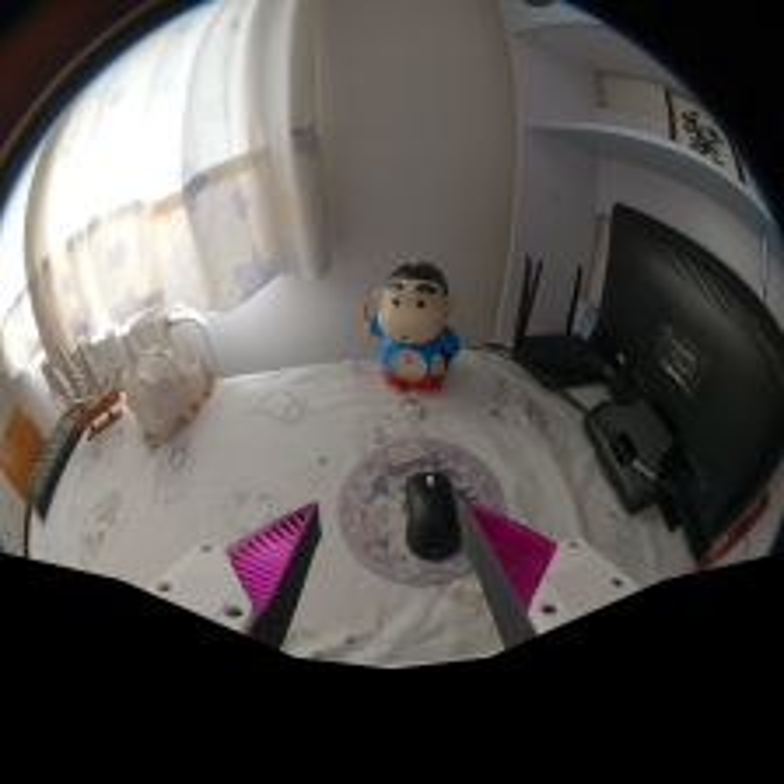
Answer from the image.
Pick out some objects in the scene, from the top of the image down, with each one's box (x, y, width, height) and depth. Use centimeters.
black wireless router: [511, 256, 95, 132], 58.4 cm
cartoon boy figurine: [364, 259, 94, 133], 42.8 cm
round purple mouse pad: [340, 438, 164, 146], 39.9 cm
black computer mouse: [406, 472, 56, 88], 34.7 cm

